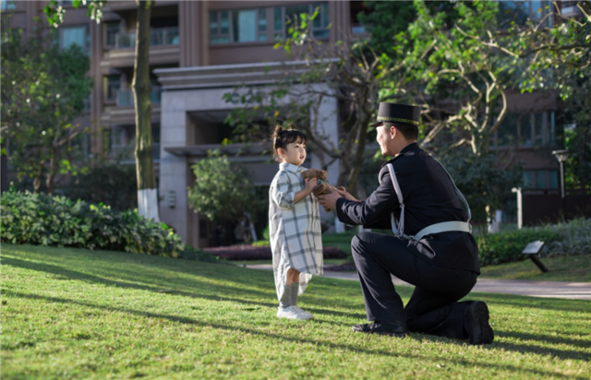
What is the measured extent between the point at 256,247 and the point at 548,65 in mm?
11830

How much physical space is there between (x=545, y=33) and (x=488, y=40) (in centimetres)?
248

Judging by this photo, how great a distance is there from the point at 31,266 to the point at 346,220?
14.9 feet

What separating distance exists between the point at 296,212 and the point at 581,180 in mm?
23078

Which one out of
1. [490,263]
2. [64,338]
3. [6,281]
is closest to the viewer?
[64,338]

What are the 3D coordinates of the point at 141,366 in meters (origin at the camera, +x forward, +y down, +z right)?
(2.83, 0.92, -0.80)

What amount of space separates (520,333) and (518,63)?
10817 millimetres

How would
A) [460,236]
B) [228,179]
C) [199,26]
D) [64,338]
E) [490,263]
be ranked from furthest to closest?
[199,26] > [228,179] > [490,263] > [460,236] > [64,338]

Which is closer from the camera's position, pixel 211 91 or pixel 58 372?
pixel 58 372

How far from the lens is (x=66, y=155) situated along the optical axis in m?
26.9

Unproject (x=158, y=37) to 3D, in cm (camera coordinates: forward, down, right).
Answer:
(3055, -859, -771)

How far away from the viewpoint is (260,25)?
1163 inches

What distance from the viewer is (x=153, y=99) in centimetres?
3041

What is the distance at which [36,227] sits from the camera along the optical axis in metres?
9.85

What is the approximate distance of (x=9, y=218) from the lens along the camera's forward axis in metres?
9.62

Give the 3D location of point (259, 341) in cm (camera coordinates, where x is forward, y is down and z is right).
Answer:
(355, 99, -23)

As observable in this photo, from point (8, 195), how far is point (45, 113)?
14.4 metres

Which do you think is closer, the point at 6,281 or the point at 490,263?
the point at 6,281

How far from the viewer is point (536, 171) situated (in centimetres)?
2764

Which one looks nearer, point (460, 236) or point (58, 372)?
point (58, 372)

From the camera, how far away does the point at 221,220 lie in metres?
29.8

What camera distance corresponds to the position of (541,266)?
11.4m

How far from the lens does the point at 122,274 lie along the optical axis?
7367 mm
